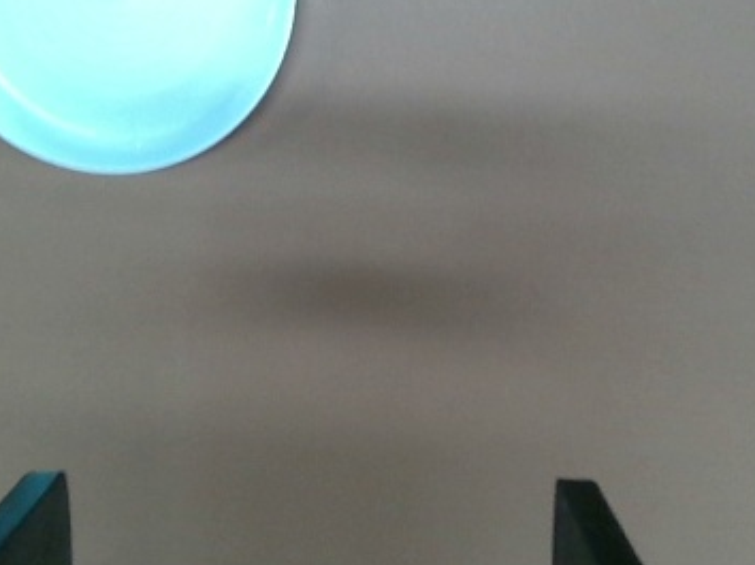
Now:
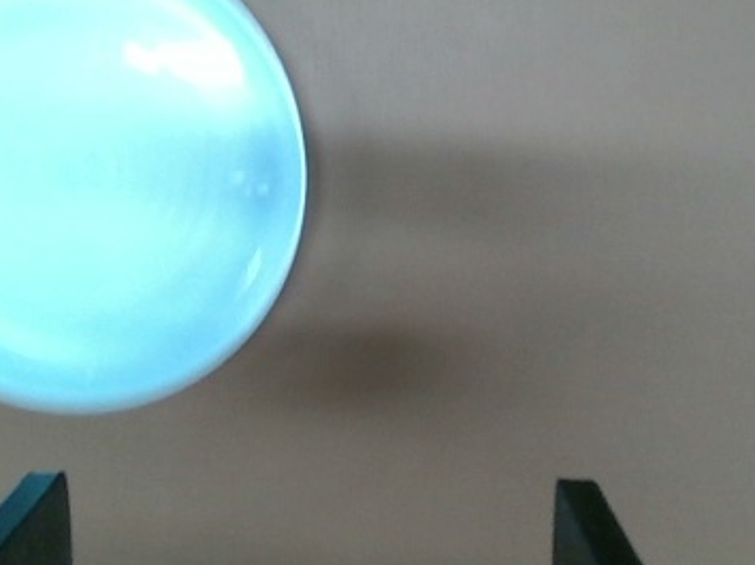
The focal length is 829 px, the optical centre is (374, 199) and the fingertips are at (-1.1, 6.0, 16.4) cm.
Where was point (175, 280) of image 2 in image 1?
[195, 73]
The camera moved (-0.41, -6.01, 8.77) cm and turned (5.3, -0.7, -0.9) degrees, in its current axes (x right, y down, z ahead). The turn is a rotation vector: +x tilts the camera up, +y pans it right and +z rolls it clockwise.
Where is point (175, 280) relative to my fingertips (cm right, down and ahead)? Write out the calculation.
Same point in image 1: (195, 73)
Lens distortion: small
Without the rotation = (195, 73) rotated by (-5.3, 0.7, 0.9) degrees = (209, 148)
Parallax in y = 148 - 280 = -132 px
Pixels from centre = 148 - 199 = -51 px
Depth = (focal length * move down - pixels from centre * move ahead) / parallax = (829 * (-6.01) - (-51) * 8.77) / (-132) = (-4982.29 - (-447.27)) / (-132) = -4535.02 / (-132) = 34.4 cm
Right of the camera = (x - centre x) * depth / focal length = (175 - 374) * 34.4 / 829 = -8.3 cm
Down from the camera = (y - centre y) * depth / focal length = (280 - 199) * 34.4 / 829 = 3.4 cm
From the fingertips = (right, down, depth) - fingertips = (-8.3, 3.4, 34.4) - (-1.1, 6.0, 16.4) = (-7.2, -2.6, 18.0) cm
Would closing now pinch that exact spot? no
